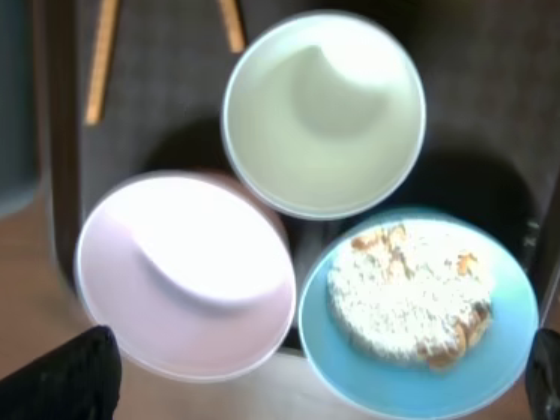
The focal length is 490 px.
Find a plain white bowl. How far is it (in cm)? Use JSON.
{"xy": [323, 111], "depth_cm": 26.0}
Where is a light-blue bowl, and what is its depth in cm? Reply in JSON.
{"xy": [406, 395], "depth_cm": 27.8}
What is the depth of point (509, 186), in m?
0.267
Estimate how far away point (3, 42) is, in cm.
25.5
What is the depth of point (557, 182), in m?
0.263
